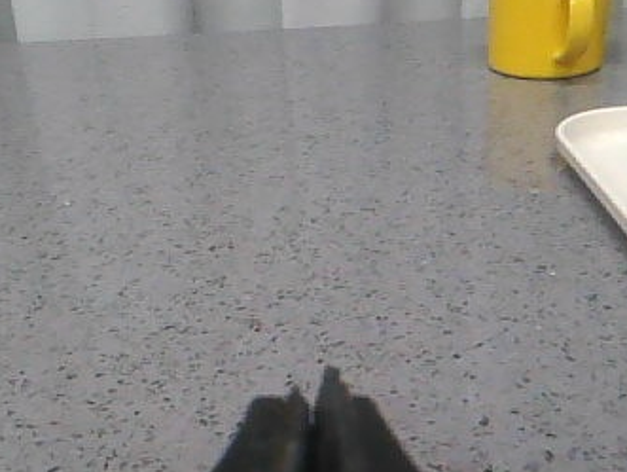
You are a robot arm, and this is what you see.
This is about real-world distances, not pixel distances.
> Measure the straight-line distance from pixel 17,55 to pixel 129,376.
44.7 centimeters.
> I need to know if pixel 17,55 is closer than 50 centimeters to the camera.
No.
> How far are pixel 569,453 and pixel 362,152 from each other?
23.7 centimeters.
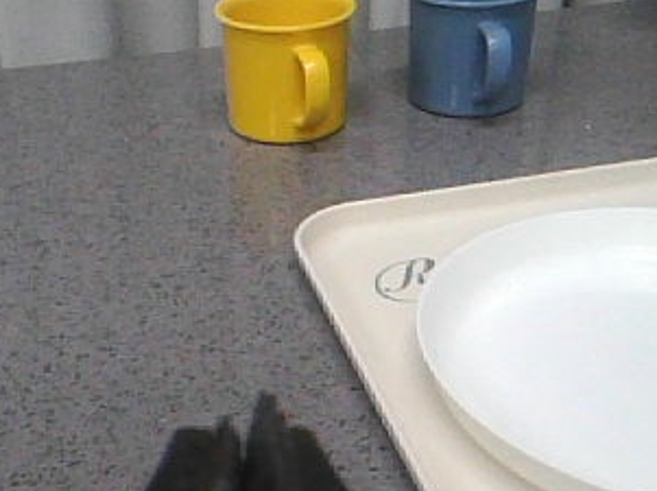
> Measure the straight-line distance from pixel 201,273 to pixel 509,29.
23.7 centimeters.
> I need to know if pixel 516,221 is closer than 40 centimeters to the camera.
No.
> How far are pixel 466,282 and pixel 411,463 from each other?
11.0 centimeters.
